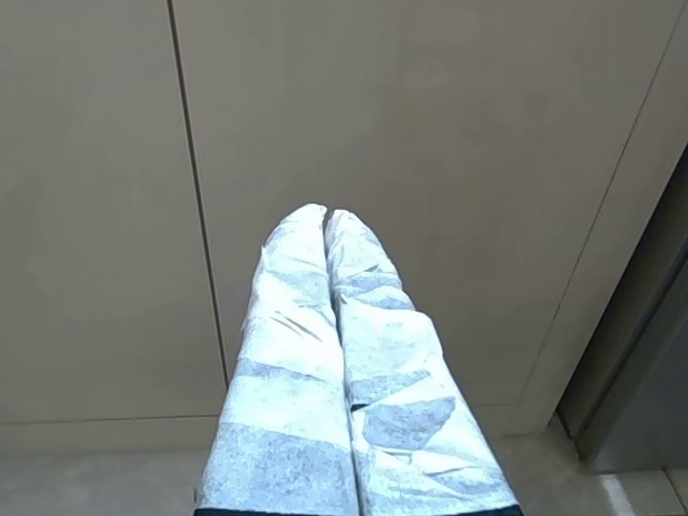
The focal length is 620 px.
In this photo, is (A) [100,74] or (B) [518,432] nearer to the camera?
(A) [100,74]

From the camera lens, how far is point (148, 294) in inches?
32.21

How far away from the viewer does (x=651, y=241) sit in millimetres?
872

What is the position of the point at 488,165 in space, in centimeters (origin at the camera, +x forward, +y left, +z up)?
(73.4, -15.9, 10.5)

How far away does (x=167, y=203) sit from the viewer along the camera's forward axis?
71.6 cm

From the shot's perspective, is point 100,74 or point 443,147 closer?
point 100,74

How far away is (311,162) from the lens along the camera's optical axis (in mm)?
702

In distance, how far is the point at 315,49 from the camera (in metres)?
0.607

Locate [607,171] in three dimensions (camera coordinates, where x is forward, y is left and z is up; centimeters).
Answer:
(76.2, -29.7, 10.0)

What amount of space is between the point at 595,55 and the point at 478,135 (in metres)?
0.132

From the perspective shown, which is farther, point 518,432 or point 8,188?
point 518,432

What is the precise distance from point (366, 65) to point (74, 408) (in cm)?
73.0

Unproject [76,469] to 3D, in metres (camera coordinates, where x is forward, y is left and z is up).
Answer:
(1.081, 0.479, -0.380)

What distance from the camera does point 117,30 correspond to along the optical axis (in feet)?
1.857

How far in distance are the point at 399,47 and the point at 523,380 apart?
63.6 centimetres

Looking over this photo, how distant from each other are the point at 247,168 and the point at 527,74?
0.303 meters

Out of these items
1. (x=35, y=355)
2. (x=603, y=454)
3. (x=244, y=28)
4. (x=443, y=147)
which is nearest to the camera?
(x=244, y=28)

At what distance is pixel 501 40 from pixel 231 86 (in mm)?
264

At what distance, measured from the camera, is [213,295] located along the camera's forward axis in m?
0.836

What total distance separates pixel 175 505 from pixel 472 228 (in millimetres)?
685

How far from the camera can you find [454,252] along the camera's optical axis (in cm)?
82.8

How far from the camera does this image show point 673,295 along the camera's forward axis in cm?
84.6

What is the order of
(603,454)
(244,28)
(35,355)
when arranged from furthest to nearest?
(603,454) > (35,355) > (244,28)
